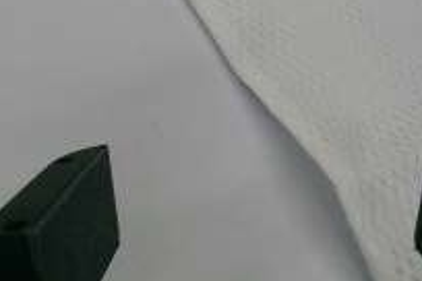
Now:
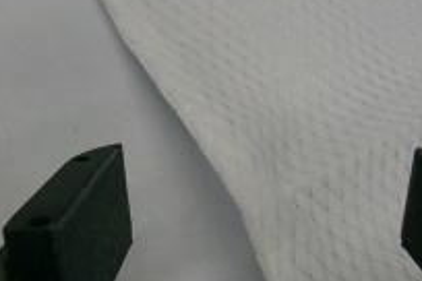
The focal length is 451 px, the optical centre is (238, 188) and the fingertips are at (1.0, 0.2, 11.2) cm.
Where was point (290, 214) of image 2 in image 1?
[369, 192]
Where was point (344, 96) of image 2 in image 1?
[402, 113]
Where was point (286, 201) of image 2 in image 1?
[366, 183]
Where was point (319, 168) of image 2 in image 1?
[388, 162]
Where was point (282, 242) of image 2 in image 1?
[365, 210]
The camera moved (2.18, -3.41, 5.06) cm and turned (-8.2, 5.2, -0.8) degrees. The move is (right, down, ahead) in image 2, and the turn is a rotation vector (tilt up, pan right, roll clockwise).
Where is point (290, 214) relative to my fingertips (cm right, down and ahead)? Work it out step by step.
Same point in image 1: (369, 192)
Lens distortion: small
Corrected for the turn = (369, 192) rotated by (8.2, -5.2, 0.8) degrees = (327, 129)
Shift in y = 129 − 214 = -85 px
Pixels from centre = 129 − 188 = -59 px
Depth = (focal length × move down − pixels from centre × move ahead) / shift = (451 × (-3.41) − (-59) × 5.06) / (-85) = (-1537.91 − (-298.54)) / (-85) = -1239.37 / (-85) = 14.6 cm
Right of the camera = (x − centre x) × depth / focal length = (290 − 238) × 14.6 / 451 = 1.7 cm
Down from the camera = (y − centre y) × depth / focal length = (214 − 188) × 14.6 / 451 = 0.8 cm
Offset = (right, down, depth) − fingertips = (1.7, 0.8, 14.6) − (1.0, 0.2, 11.2) = (0.7, 0.6, 3.4) cm
Between the fingers? no
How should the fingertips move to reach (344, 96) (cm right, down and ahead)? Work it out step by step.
Same point in image 1: (402, 113)
Lens distortion: small
Corrected for the turn = (402, 113) rotated by (8.2, -5.2, 0.8) degrees = (363, 50)
Shift in y = 50 − 96 = -46 px
Pixels from centre = 50 − 188 = -138 px
Depth = (focal length × move down − pixels from centre × move ahead) / shift = (451 × (-3.41) − (-138) × 5.06) / (-46) = (-1537.91 − (-698.28)) / (-46) = -839.63 / (-46) = 18.3 cm
Right of the camera = (x − centre x) × depth / focal length = (344 − 238) × 18.3 / 451 = 4.3 cm
Down from the camera = (y − centre y) × depth / focal length = (96 − 188) × 18.3 / 451 = -3.7 cm
Offset = (right, down, depth) − fingertips = (4.3, -3.7, 18.3) − (1.0, 0.2, 11.2) = (3.3, -3.9, 7.1) cm
Between the fingers? no
